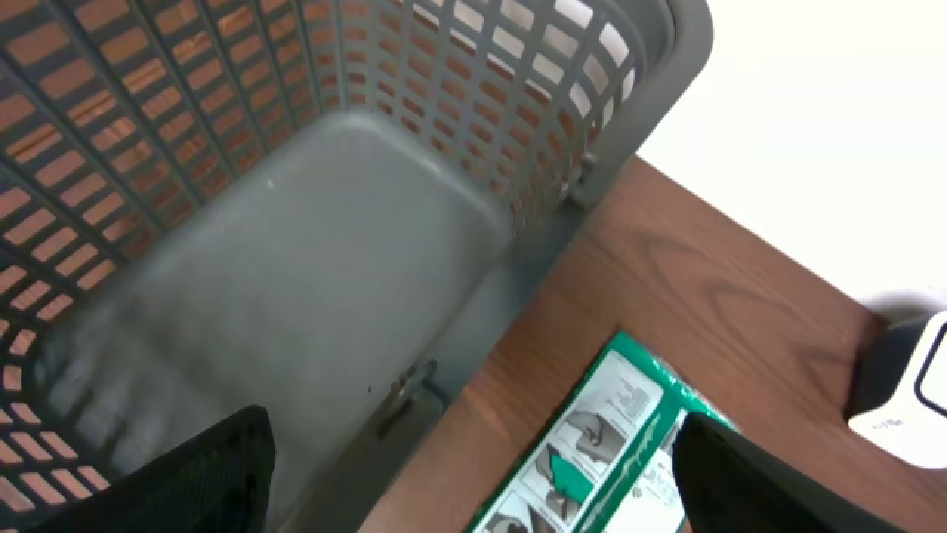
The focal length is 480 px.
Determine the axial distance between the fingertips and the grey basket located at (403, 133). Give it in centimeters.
I'd say 43.6 cm.
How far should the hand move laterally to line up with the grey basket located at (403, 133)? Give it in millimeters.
78 mm left to line up with the grey basket located at (403, 133).
